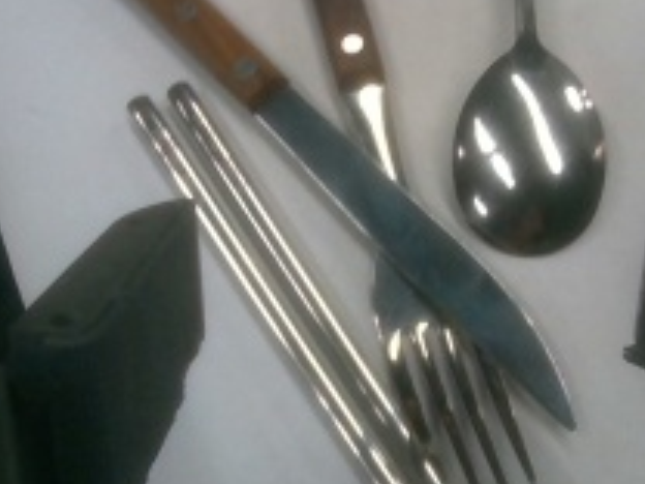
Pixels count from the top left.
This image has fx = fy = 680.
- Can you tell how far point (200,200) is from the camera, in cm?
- ~17.7 centimeters
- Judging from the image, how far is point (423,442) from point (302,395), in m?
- ~0.029 meters
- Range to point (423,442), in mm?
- ~149 millimeters
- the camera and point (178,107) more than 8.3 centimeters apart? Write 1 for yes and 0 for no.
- 1
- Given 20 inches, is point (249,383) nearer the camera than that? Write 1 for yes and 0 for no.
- 1
